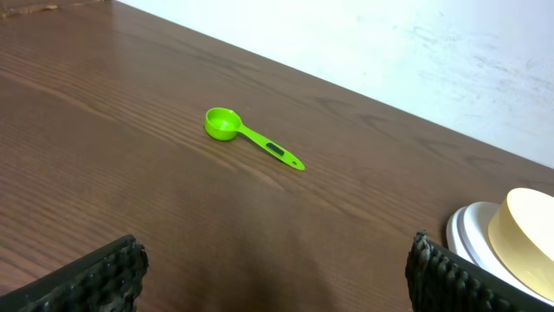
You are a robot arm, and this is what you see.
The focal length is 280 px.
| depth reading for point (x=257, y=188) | 12.5 inches. |
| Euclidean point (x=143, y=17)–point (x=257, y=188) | 19.7 inches. |
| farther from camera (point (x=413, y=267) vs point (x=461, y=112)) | Point (x=461, y=112). |
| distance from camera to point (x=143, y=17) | 23.2 inches. |
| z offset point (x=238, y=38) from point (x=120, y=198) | 13.1 inches. |
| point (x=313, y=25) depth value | 21.3 inches. |
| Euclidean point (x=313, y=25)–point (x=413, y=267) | 20.9 inches. |
